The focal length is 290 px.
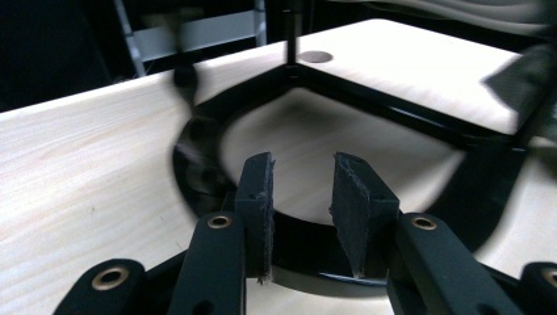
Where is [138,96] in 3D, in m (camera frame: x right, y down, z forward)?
(-0.162, -0.071, 0.329)

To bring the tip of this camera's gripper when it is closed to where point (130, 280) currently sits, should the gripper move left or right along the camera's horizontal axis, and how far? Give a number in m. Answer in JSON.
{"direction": "left", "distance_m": 0.038}

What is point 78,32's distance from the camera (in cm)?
106.8

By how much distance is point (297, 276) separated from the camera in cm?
13.3

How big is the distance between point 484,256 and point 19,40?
1.512m

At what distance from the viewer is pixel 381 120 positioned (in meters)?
0.286

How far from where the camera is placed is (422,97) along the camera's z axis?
322 millimetres

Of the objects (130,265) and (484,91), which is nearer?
(130,265)

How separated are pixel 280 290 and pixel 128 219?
116 mm

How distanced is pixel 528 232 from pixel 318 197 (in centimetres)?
13.8

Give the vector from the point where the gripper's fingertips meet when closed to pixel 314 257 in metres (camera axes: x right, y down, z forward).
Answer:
(0.008, 0.042, 0.026)

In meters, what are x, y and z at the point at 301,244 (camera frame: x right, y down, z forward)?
(0.012, 0.046, 0.151)

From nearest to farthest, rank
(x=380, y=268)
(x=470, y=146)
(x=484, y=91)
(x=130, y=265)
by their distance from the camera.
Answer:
(x=130, y=265) → (x=380, y=268) → (x=470, y=146) → (x=484, y=91)

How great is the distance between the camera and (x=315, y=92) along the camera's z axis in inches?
13.03

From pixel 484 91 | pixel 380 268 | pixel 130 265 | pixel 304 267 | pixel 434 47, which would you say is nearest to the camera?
pixel 130 265

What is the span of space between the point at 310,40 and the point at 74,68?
1134 mm

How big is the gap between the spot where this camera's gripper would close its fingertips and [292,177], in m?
0.113

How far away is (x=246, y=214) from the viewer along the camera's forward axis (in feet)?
0.245

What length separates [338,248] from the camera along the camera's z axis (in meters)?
0.147

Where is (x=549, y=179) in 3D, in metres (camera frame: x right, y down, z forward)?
(0.212, 0.017, 0.221)

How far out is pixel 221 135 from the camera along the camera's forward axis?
270 mm

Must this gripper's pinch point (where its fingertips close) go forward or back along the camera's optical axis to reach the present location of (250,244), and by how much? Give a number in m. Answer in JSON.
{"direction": "back", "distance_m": 0.037}

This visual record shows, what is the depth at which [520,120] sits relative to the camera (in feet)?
0.735

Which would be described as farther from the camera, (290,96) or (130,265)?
(290,96)

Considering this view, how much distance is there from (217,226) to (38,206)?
21.0 centimetres

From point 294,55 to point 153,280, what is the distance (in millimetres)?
318

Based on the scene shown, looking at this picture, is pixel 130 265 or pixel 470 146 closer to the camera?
pixel 130 265
